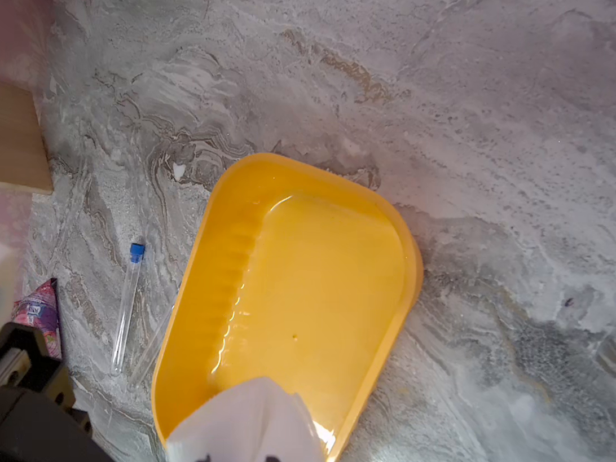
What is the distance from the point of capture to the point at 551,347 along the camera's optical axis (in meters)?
0.242

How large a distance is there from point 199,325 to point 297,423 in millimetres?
233

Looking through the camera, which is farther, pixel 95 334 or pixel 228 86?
pixel 95 334

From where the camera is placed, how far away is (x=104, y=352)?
451mm

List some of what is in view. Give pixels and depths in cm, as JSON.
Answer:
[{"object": "tray", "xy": [304, 284], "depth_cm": 31.5}]

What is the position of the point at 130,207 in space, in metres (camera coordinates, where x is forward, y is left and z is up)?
(0.446, 0.223, 0.028)

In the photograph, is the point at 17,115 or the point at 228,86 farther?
the point at 17,115

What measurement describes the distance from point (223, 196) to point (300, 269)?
0.278 feet

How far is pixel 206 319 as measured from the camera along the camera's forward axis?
0.324 metres

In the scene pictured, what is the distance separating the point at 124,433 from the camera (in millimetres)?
417

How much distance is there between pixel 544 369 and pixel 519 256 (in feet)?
0.202

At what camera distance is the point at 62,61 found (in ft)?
1.847

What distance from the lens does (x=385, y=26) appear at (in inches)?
12.14

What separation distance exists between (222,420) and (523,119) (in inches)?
9.56

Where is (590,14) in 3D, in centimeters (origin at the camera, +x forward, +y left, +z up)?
(25.3, -14.8, 10.8)

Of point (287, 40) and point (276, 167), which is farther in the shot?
point (287, 40)

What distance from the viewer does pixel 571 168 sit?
0.248m

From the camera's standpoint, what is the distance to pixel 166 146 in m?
0.421
